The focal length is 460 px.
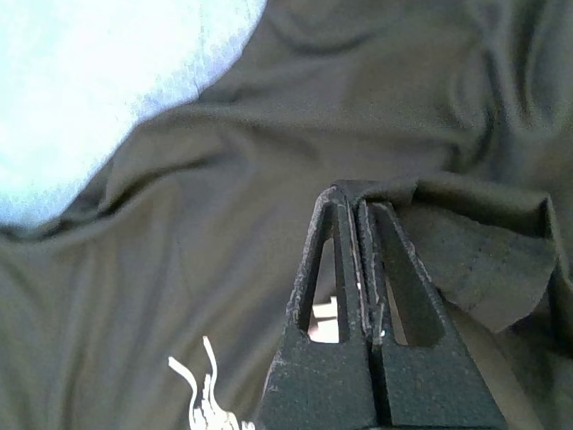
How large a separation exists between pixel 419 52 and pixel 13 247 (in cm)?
31.1

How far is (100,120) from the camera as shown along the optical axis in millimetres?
286

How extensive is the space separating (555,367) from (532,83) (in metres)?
0.12

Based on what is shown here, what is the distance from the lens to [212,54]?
23.9 centimetres

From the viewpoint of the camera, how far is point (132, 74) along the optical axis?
0.866 feet

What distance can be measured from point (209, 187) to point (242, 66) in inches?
2.64

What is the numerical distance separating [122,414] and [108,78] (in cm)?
23.5

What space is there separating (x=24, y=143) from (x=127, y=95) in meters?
0.10

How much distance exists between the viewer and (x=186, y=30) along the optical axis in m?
0.24

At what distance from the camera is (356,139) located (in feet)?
0.66

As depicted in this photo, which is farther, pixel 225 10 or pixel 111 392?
pixel 111 392

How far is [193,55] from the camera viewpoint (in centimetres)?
24.3

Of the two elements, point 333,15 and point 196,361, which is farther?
point 196,361

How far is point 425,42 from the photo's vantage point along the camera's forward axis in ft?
0.63

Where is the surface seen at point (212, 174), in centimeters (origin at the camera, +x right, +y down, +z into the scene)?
(-4.0, -2.2, 25.2)

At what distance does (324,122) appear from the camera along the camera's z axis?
207 millimetres

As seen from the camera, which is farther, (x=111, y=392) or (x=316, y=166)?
(x=111, y=392)

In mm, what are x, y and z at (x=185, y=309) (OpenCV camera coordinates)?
(-61, 58, 287)

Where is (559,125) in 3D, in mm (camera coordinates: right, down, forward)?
(108, -36, 174)

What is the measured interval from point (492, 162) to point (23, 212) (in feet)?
1.05

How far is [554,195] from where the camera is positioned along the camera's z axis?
0.586ft
